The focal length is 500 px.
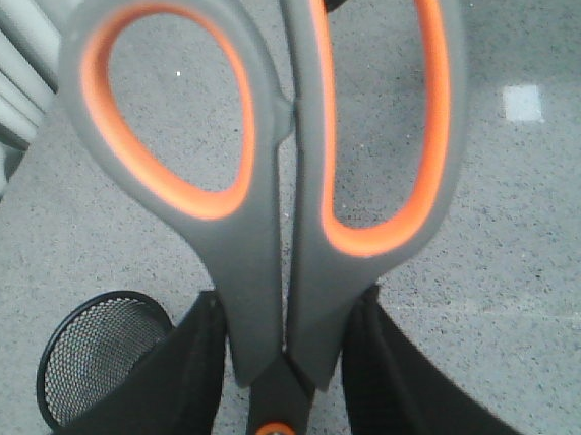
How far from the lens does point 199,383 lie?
8.6 cm

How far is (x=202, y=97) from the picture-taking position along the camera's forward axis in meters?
0.55

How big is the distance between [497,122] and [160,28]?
16.72 inches

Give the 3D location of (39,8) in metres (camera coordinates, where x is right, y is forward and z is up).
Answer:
(-0.296, 0.582, 0.247)

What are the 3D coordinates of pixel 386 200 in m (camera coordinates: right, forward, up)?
(0.083, 0.433, 0.015)

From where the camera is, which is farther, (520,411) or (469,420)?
(520,411)

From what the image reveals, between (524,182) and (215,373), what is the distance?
381 mm

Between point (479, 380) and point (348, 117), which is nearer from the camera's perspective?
point (479, 380)

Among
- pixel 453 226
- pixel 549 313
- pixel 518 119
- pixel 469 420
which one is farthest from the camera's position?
pixel 518 119

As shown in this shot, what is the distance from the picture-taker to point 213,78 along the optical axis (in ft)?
1.84

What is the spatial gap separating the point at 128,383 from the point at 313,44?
62 millimetres

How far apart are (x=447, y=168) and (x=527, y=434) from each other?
297mm

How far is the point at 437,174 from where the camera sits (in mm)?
94

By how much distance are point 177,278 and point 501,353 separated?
260mm

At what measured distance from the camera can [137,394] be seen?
0.07m

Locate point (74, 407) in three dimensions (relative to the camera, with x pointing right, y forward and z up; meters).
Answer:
(-0.135, 0.323, -0.118)

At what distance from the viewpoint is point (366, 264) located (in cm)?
9.8

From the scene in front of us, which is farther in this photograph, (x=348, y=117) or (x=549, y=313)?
(x=348, y=117)

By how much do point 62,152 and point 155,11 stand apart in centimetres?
51.8

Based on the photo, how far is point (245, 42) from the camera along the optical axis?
0.277 ft

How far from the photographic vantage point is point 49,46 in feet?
1.99

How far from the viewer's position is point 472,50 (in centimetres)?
49.9

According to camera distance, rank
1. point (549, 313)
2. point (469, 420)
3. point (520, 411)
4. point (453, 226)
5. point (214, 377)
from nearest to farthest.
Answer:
point (469, 420) < point (214, 377) < point (520, 411) < point (549, 313) < point (453, 226)
